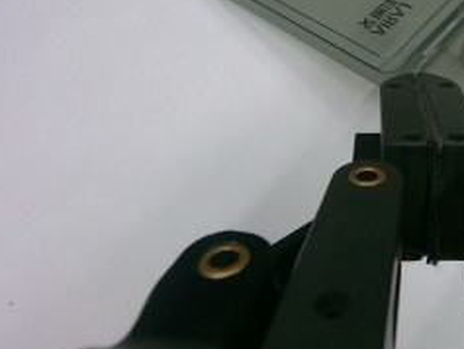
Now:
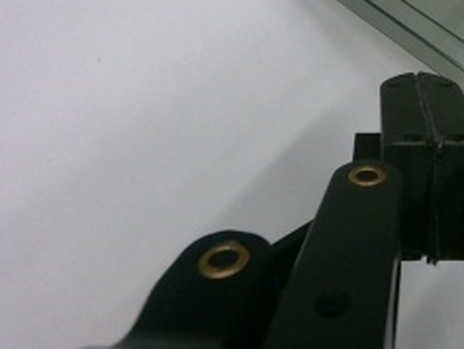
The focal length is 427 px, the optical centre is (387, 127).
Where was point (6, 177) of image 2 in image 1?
[52, 149]
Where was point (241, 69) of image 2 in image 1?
[213, 75]
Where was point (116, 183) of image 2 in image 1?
[127, 149]
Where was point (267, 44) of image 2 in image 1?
[230, 58]
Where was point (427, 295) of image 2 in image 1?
hidden
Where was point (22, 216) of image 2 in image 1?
[62, 173]
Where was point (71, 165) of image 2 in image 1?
[96, 140]
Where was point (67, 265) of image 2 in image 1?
[93, 201]
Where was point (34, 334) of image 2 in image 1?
[71, 244]
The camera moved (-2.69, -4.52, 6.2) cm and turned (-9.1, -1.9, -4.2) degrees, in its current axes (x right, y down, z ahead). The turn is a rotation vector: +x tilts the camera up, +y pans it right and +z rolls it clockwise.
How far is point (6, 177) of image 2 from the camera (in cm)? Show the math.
Same point in image 1: (52, 149)
Lens distortion: too large to triangulate
Estimated depth ~ 12.5 cm
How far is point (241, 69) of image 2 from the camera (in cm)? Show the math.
Same point in image 1: (213, 75)
Lens distortion: small
With the camera's turn undone = (213, 75) rotated by (9.1, 1.9, 4.2) degrees = (230, -7)
Parallax in y = -7 - 69 = -76 px
Pixels from centre = -7 - 127 = -134 px
Depth = (focal length * move down - pixels from centre * move ahead) / parallax = (427 * (-4.52) - (-134) * 6.2) / (-76) = (-1930.04 - (-830.8)) / (-76) = -1099.24 / (-76) = 14.5 cm
